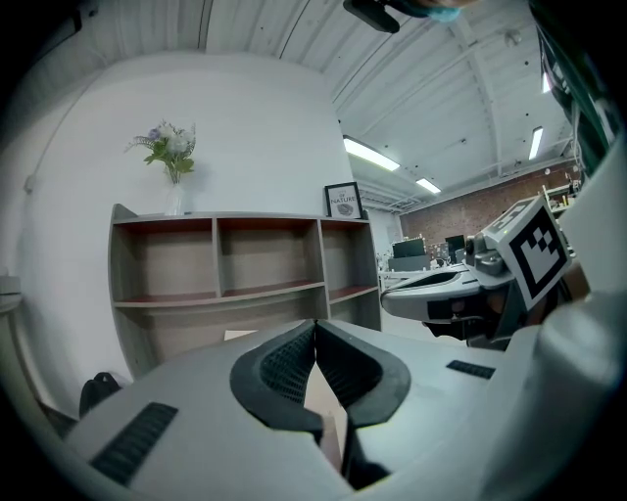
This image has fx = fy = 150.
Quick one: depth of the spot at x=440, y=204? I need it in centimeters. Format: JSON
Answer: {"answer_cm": 450.0}
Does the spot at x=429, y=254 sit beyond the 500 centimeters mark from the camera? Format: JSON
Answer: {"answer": false}
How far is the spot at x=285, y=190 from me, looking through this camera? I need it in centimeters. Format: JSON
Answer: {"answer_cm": 60.6}
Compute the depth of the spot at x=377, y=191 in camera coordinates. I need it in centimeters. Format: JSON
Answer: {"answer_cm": 396.9}
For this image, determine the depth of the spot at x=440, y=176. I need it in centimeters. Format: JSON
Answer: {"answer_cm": 329.1}
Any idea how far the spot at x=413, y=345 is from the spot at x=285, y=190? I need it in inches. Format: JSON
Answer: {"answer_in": 25.6}
